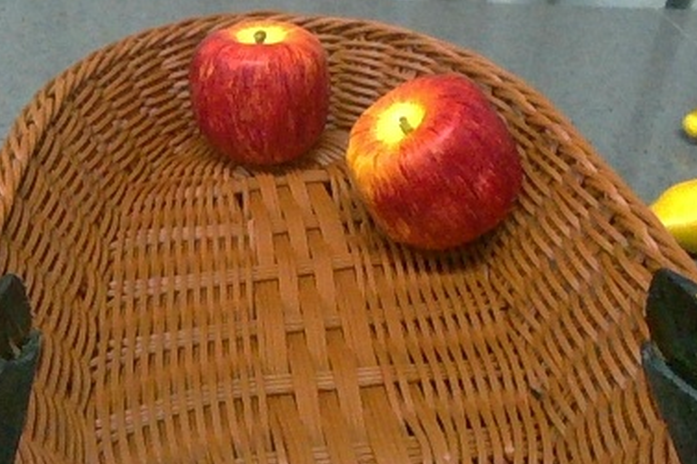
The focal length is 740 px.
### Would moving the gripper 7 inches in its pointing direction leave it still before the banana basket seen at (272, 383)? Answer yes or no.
No

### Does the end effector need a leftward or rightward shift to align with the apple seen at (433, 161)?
right

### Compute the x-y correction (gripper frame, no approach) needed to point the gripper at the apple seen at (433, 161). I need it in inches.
2.3 to the right, then 3.3 down

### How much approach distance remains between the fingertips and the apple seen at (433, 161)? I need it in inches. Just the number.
6.3

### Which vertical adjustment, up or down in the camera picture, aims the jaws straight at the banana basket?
down

